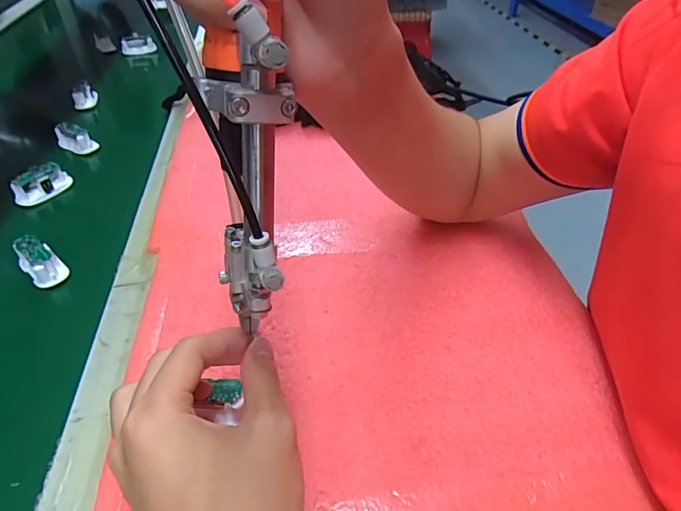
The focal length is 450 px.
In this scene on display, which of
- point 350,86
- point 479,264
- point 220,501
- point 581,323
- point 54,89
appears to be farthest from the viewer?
point 54,89

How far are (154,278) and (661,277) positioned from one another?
1.192 ft

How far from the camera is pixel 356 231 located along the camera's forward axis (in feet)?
1.421

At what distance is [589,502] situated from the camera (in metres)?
0.254

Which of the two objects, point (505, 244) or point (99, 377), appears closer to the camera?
point (99, 377)

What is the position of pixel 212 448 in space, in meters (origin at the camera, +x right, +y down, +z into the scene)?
(-0.055, 0.083, 0.196)

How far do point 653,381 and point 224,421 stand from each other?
10.20 inches

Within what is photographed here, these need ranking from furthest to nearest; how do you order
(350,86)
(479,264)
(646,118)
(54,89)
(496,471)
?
1. (54,89)
2. (479,264)
3. (496,471)
4. (646,118)
5. (350,86)

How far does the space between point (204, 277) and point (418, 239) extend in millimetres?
196

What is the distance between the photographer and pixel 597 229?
725mm

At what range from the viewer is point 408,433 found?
0.285 meters

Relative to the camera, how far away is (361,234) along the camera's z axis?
428mm

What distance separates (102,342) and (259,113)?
258 mm

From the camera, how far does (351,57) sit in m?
0.203

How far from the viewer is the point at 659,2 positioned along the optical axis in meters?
0.250

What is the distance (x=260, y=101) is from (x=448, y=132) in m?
0.182

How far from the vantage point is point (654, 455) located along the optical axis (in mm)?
255

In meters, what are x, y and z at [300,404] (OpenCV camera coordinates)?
(-0.026, 0.099, 0.300)

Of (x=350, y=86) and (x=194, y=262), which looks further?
(x=194, y=262)

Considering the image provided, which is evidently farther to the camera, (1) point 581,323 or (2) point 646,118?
(1) point 581,323

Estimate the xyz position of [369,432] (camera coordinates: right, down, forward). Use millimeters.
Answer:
(19, 112, 286)

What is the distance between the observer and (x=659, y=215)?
243mm
